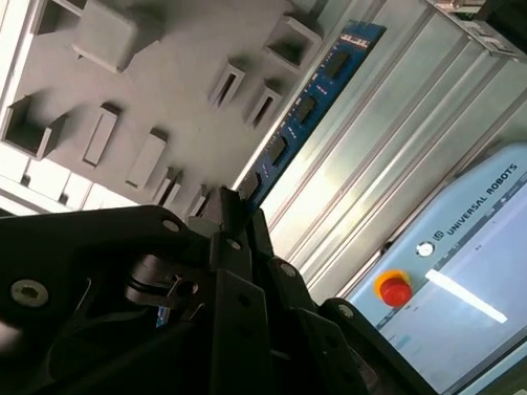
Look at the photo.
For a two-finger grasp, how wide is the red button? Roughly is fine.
0.03 m
